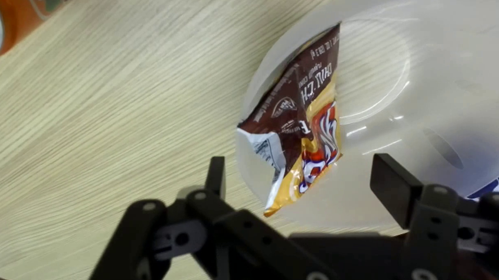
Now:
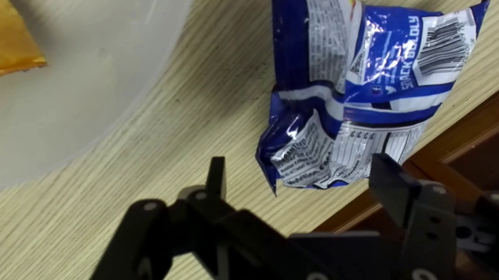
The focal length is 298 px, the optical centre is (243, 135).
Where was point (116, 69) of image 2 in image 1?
[367, 156]
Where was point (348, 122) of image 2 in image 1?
hidden
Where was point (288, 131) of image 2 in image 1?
hidden
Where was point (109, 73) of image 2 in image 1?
[363, 158]
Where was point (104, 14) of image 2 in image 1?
[370, 128]
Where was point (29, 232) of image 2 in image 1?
[255, 207]
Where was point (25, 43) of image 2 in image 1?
[340, 146]
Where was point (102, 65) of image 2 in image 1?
[359, 152]
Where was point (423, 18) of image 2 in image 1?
out of view
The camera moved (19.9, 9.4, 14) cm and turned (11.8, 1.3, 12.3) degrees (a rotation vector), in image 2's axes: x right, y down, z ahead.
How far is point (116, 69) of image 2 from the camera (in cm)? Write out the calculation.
Match in image 1: (367, 156)
Lens distortion: small
Without the rotation = (367, 156) rotated by (-11.8, -1.3, -12.3) degrees = (371, 191)
Shift in x = 371 - 116 = 255 px
Pixels from centre = 371 - 243 = 128 px
Depth = (focal length * move right - pixels from centre * move ahead) / shift = (298 * 19.9 - 128 * 14) / 255 = (5930.2 - 1792) / 255 = 4138.2 / 255 = 16.2 cm
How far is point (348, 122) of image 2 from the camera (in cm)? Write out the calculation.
Match in image 1: hidden, so can't triangulate
Depth ≈ 16.3 cm
